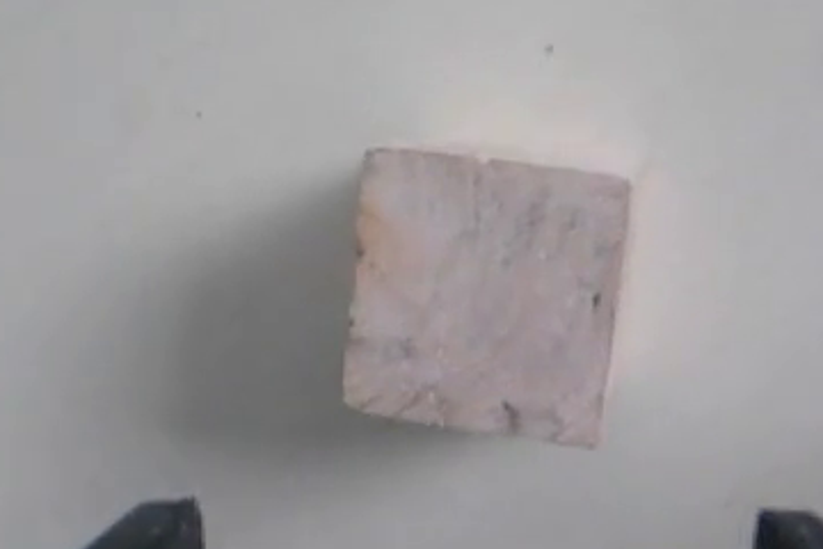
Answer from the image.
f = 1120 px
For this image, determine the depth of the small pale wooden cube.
around 155 millimeters

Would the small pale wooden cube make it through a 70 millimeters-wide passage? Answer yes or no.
yes

